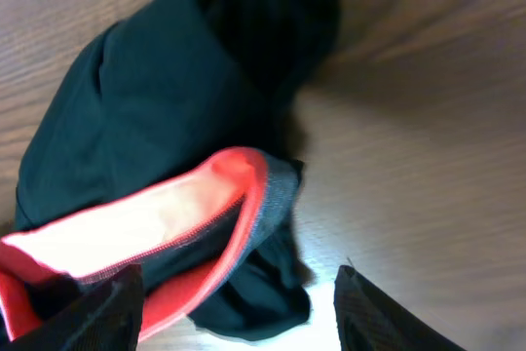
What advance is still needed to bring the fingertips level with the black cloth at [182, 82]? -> 0.136 m along the approach axis.
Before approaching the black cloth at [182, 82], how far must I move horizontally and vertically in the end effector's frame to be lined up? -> Go 0.037 m to the left and 0.040 m up.
